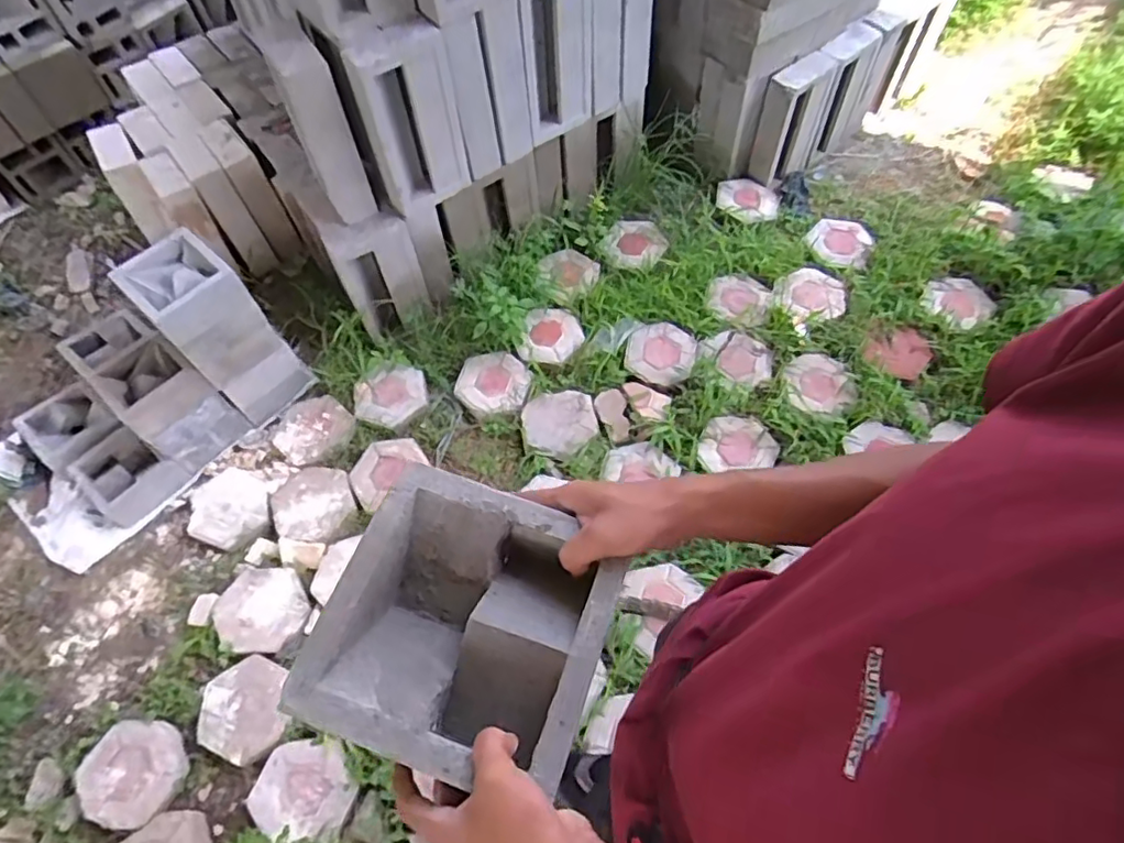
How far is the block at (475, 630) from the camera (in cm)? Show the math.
Edge pixels: (517, 495), (408, 768)
Physical size ≈ 22.7 cm
Apparent size = √((517 − 408)² + (768 − 495)²) = 294 px
Focal length ≈ 640 px
Depth = focal length × physical size ÷ apparent size = 640 × 22.7 ÷ 294 = 49.4 cm
